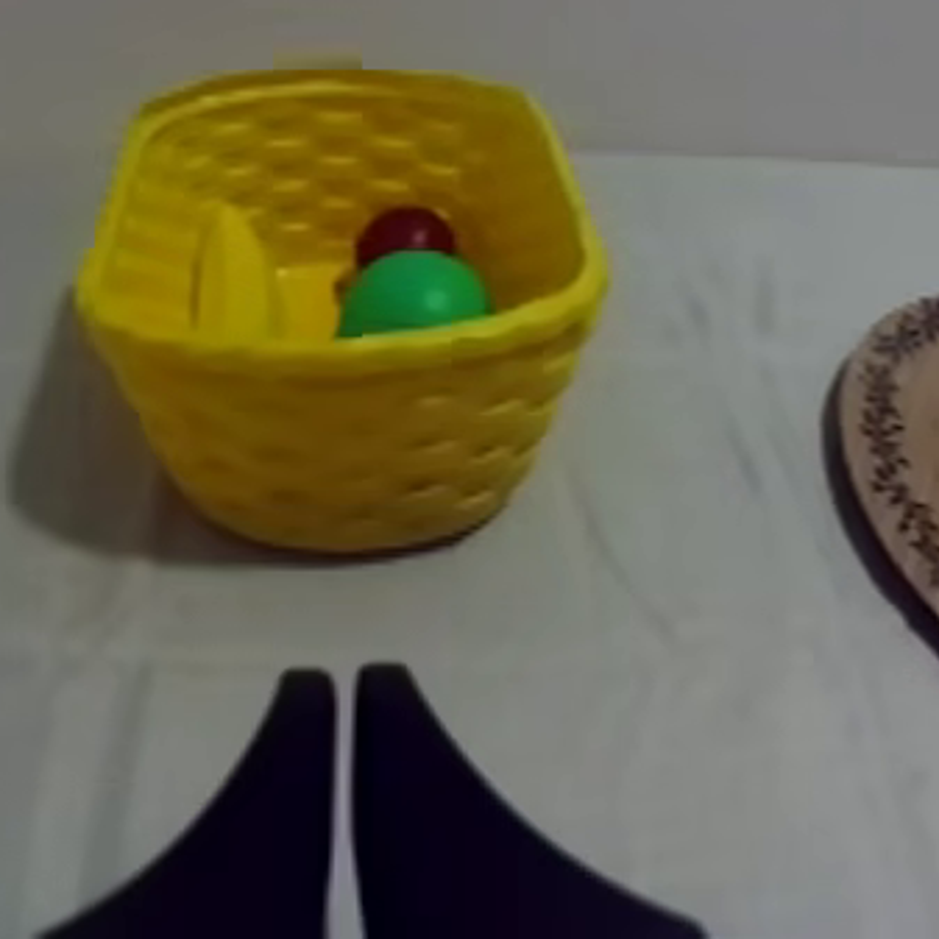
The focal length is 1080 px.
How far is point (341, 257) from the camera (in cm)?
54.5
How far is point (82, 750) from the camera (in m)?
0.34
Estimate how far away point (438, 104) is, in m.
0.50
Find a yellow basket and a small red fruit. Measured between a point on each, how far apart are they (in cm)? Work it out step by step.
Yellow basket: pixel (346, 447), depth ~ 35.5 cm
Small red fruit: pixel (410, 221), depth ~ 50.9 cm
Gap in the image plane ~ 11.0 cm
Depth gap = 50.9 - 35.5 = 15.4 cm
Straight-line distance = sqrt(gap in the image plane**2 + depth gap**2) = sqrt(11.0**2 + 15.4**2) = 18.9 cm
